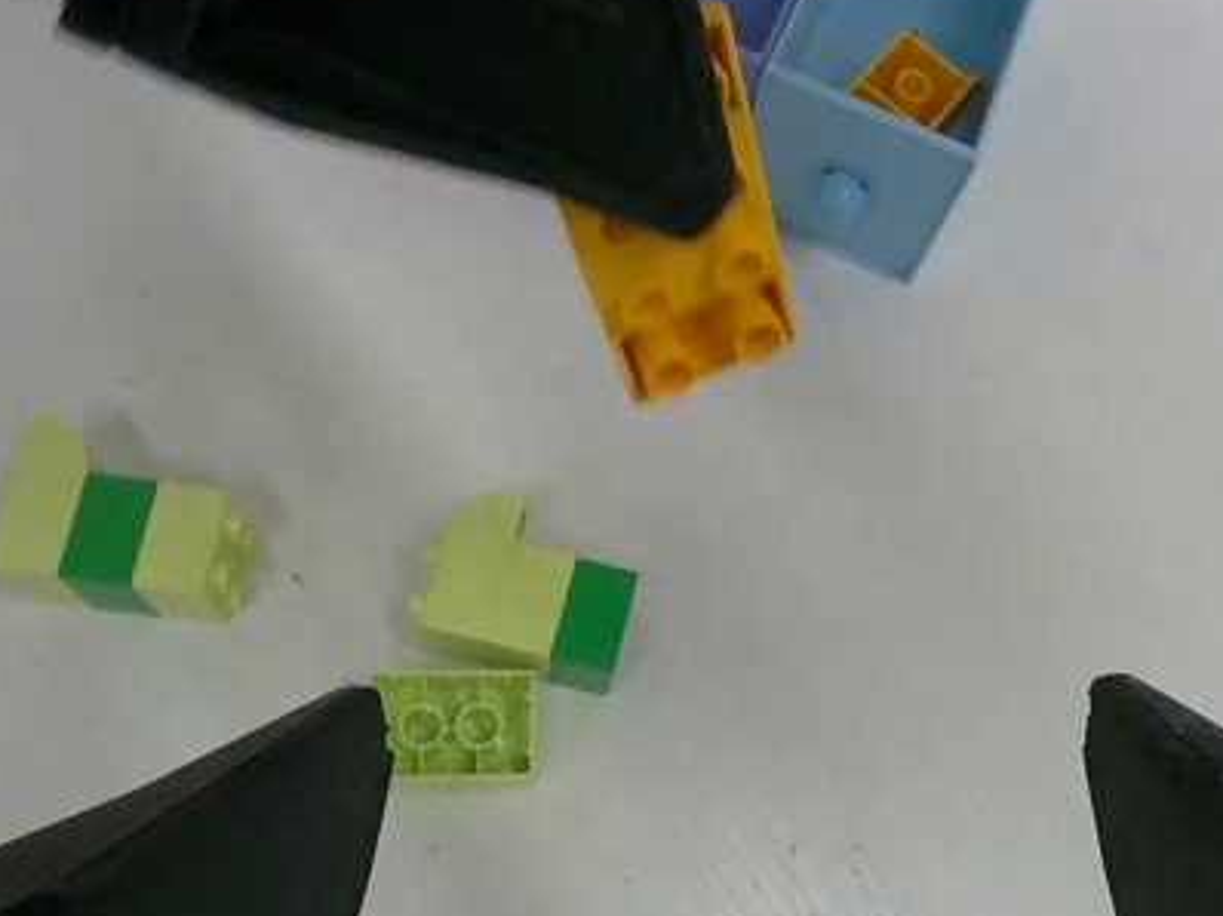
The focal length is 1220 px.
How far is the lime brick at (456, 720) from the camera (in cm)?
35.2
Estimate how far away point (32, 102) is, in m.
0.407
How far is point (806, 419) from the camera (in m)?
0.425
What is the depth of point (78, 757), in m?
0.343
